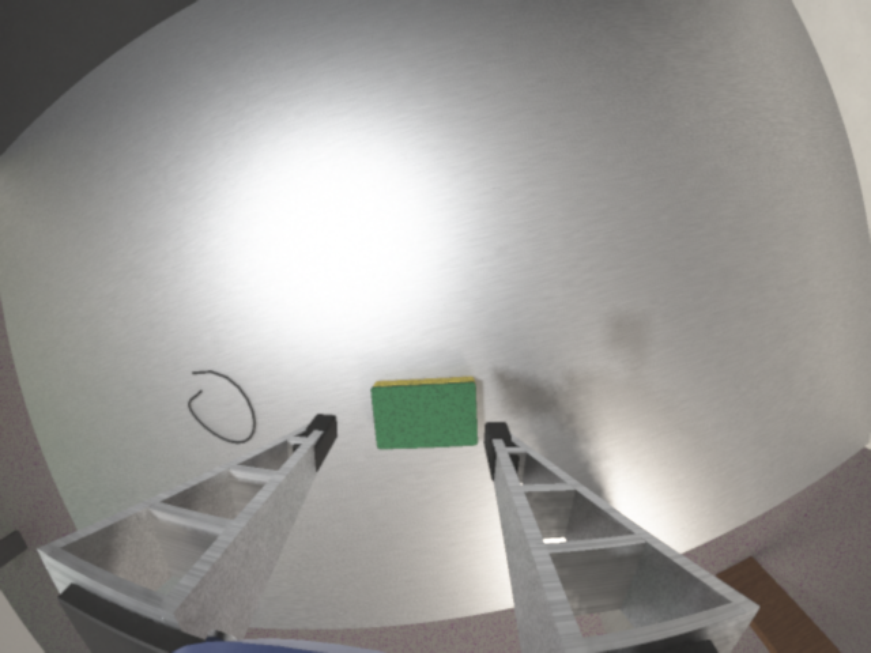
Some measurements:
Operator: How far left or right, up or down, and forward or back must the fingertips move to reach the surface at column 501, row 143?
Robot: The displacement from the fingertips to the surface at column 501, row 143 in the end-effector frame is 7.5 cm right, 18.9 cm up and 27.7 cm forward.
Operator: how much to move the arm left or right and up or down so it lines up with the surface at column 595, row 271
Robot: Centering the claw on the surface at column 595, row 271 means moving it 17.6 cm right and 5.5 cm up.
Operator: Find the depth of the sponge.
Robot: The camera's distance to the sponge comes out to 40.6 cm.
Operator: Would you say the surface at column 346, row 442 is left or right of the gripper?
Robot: To grasp the surface at column 346, row 442, the jaws have to slide left.
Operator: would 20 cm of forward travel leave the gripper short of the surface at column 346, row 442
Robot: Yes
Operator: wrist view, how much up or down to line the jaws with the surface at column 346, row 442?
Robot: Measured in the wrist cam image, the surface at column 346, row 442's vertical distance from the end effector's aim line is 13.9 cm down.
